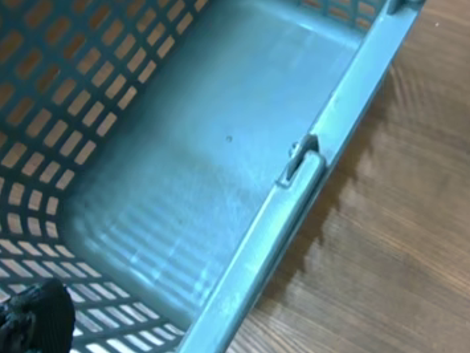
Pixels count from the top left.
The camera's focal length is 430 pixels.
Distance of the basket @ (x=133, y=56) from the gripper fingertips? Approximately 41.6 cm
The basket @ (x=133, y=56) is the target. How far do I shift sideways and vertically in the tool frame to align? Left by 17.4 cm / down by 3.8 cm
